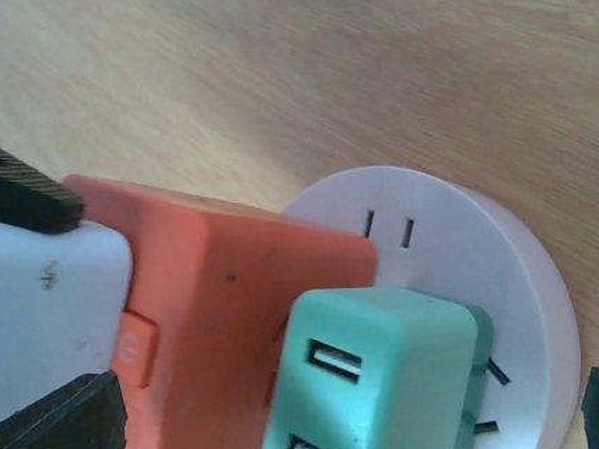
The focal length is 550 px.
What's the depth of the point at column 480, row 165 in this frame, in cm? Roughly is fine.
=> 16 centimetres
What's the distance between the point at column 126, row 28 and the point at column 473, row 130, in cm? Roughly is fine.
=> 21 centimetres
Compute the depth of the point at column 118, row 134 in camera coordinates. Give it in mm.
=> 289 millimetres
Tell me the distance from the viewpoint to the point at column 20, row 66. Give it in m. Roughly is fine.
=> 0.37 metres
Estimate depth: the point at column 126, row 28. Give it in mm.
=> 297 millimetres
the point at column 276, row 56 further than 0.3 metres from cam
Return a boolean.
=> false
